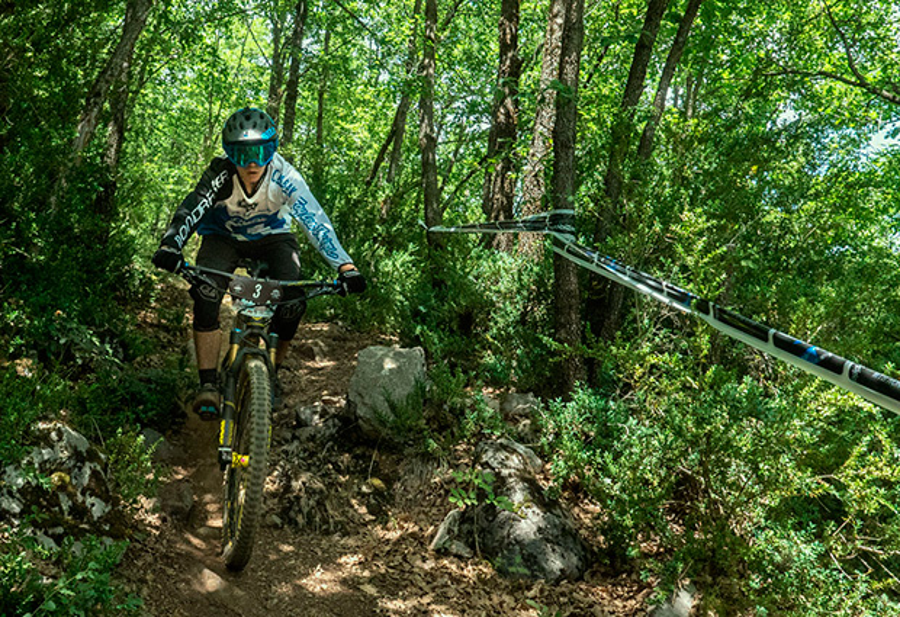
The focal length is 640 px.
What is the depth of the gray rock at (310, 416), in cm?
621.9
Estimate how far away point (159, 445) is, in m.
5.332
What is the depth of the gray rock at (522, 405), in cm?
642.6
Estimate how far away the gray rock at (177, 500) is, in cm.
468.4
